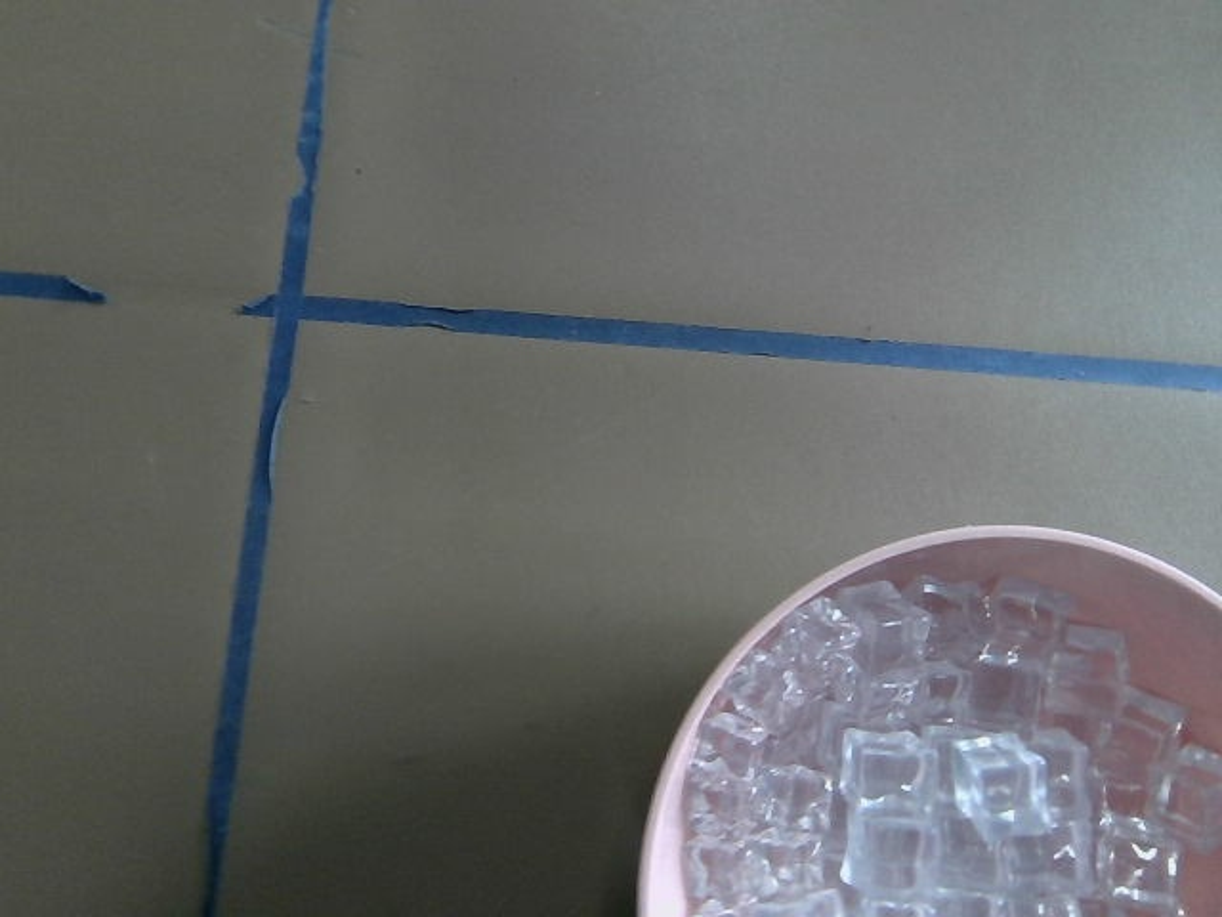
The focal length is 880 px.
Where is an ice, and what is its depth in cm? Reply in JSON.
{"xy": [999, 774], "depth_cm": 28.0}
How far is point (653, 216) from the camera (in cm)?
35.8
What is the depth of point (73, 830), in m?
0.337
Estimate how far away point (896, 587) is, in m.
0.297
